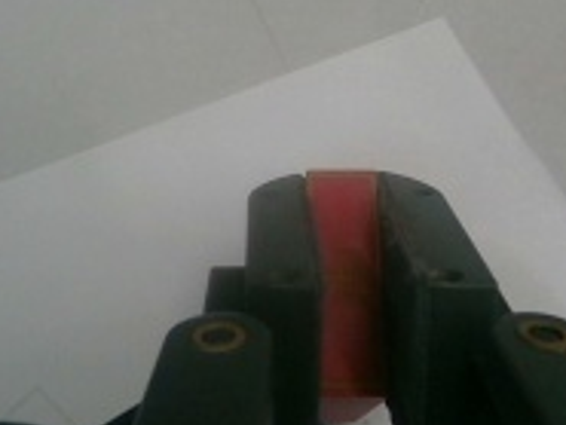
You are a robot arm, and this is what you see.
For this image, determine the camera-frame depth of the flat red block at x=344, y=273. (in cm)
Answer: Roughly 9.7 centimeters
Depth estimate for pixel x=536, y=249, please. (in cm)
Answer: Roughly 13.6 centimeters
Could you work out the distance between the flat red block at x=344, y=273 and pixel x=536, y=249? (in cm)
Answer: Roughly 5.7 centimeters
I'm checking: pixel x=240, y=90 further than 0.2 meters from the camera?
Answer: No
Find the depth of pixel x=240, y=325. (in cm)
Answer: Roughly 7.5 centimeters
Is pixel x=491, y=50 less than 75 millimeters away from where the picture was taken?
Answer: No
